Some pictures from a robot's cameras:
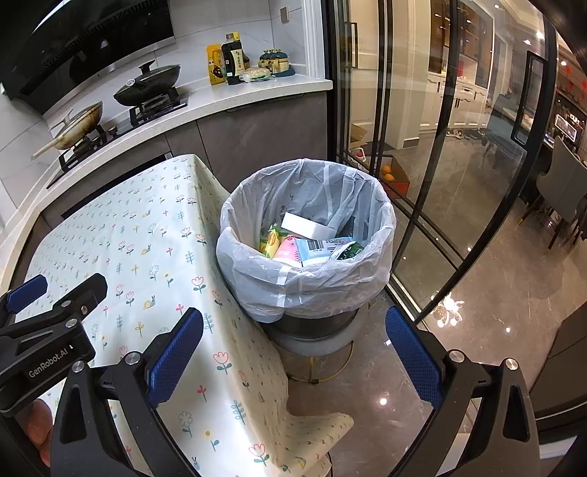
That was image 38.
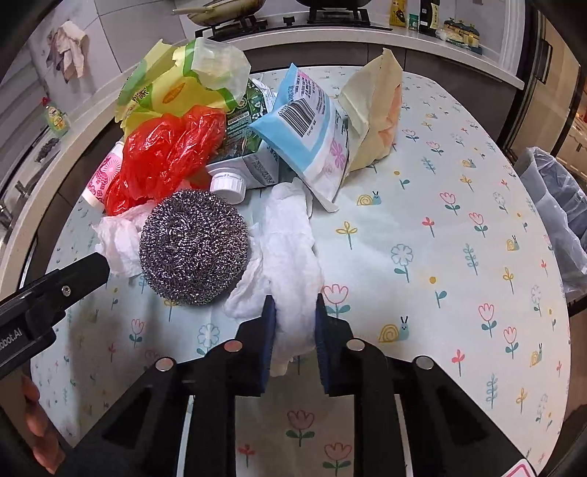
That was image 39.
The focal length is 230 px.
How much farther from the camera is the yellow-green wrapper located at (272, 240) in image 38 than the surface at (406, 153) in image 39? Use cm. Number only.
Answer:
23.8
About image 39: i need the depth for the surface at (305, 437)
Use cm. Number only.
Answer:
9.3
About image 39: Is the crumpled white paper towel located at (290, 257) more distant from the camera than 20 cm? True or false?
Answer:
False
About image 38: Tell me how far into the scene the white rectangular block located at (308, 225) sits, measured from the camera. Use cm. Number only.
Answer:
40.2
